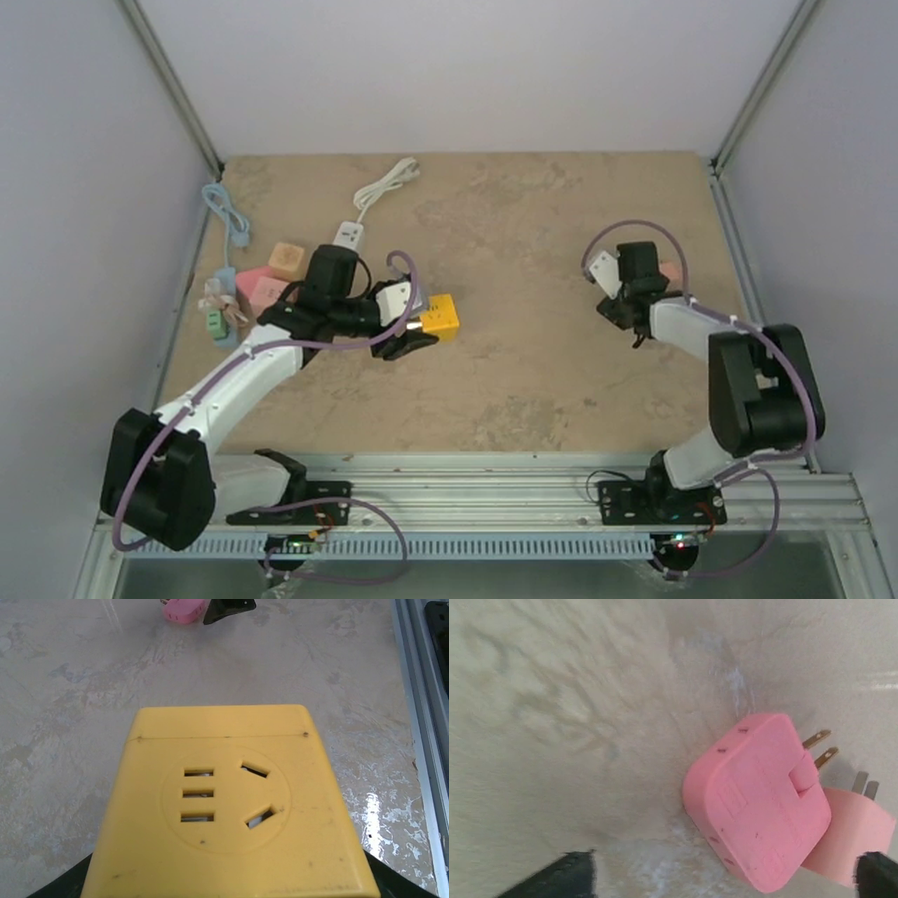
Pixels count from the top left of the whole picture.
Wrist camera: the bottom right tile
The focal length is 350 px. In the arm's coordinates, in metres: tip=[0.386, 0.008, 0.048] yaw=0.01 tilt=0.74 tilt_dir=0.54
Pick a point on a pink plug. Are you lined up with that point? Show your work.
Pink plug: pixel (757, 799)
Where the gripper would land if lowered straight down: (656, 832)
Offset right in the image ≈ 0.034 m
Offset up in the image ≈ 0.011 m
Image right, in the arm's axes = (cos(yaw), sin(yaw)) = (cos(0.01), sin(0.01)) = (1.000, 0.010)
Image up, in the arm's axes = (-sin(yaw), cos(yaw)) = (-0.010, 1.000)
Move = offset right * image right + offset up * image up = 0.034 * (1.000, 0.010) + 0.011 * (-0.010, 1.000) = (0.034, 0.011) m
New position = tip + move = (0.386, 0.008) + (0.034, 0.011) = (0.420, 0.019) m
Distance to move = sqrt(0.034^2 + 0.011^2) = 0.036 m
Lined up (within 0.02 m)? 0.036 >= 0.02, so no
